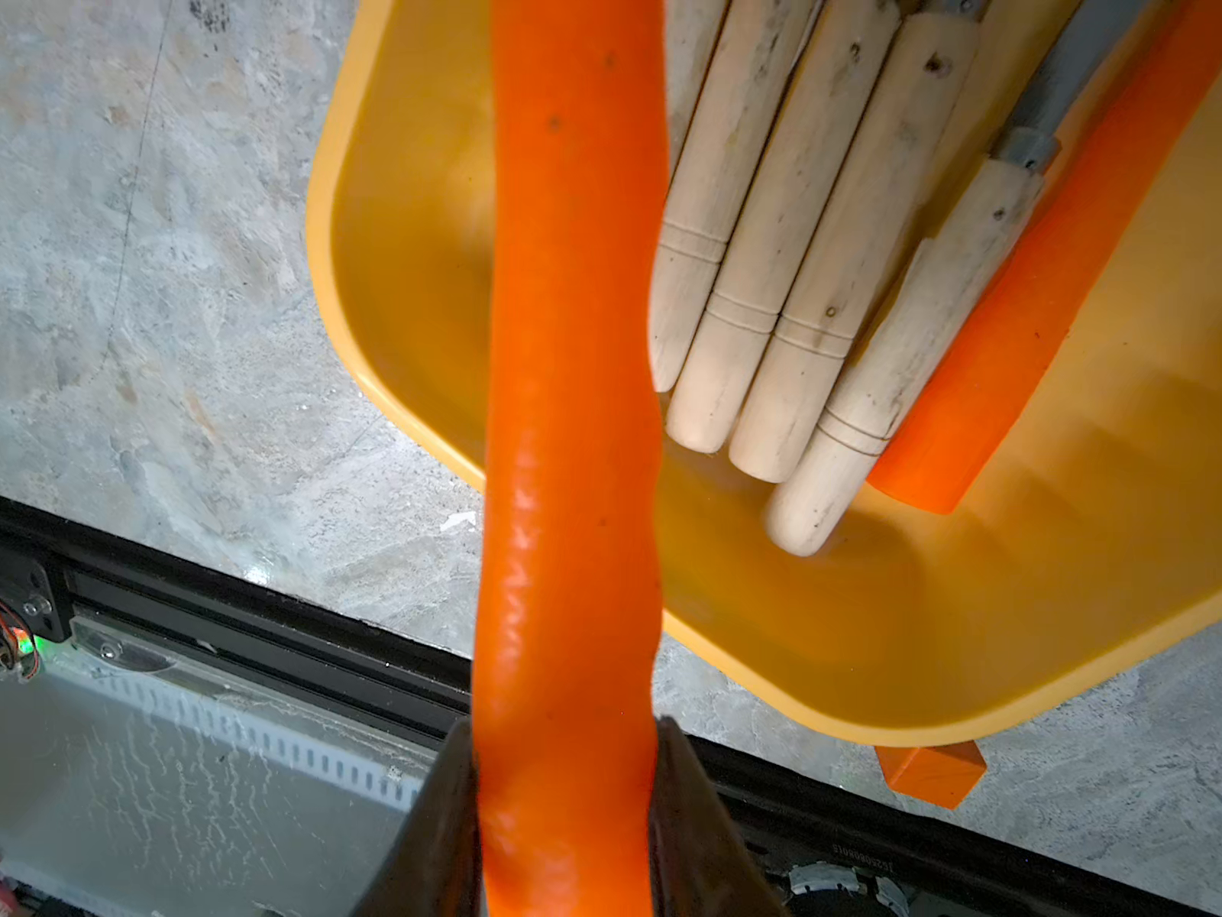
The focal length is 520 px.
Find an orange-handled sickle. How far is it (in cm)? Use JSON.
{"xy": [965, 412], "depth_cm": 17.5}
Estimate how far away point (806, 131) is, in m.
0.148
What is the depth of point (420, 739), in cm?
32.6
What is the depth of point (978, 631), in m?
0.172
